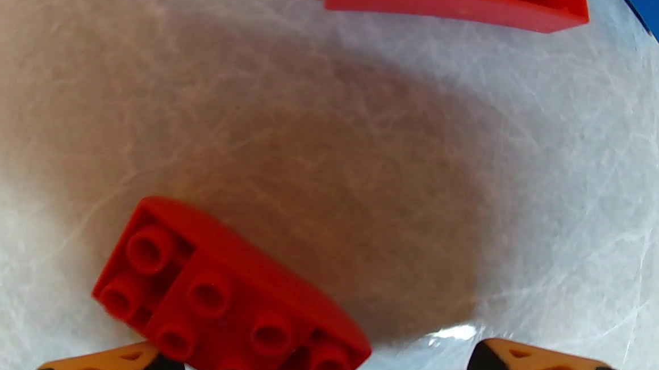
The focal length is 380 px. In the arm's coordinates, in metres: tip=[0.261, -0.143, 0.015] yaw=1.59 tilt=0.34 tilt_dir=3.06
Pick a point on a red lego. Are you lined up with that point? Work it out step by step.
Red lego: pixel (218, 305)
Going straight down, the gripper lands at: (295, 344)
Gap right in the picture: about -0.017 m
Gap up in the picture: about 0.019 m
Picture right, in the arm's axes = (cos(yaw), sin(yaw)) = (cos(1.59), sin(1.59)) = (-0.019, 1.000)
Picture up, in the arm's axes = (-sin(yaw), cos(yaw)) = (-1.000, -0.019)
Move = gap right * picture right + gap up * picture up = -0.017 * (-0.019, 1.000) + 0.019 * (-1.000, -0.019) = (-0.019, -0.017) m
Goal = tip + move = (0.261, -0.143) + (-0.019, -0.017) = (0.242, -0.160) m
Length of the move = sqrt((-0.019)^2 + (-0.017)^2) = 0.025 m
Lined up (within 0.02 m)? 0.025 >= 0.02, so no
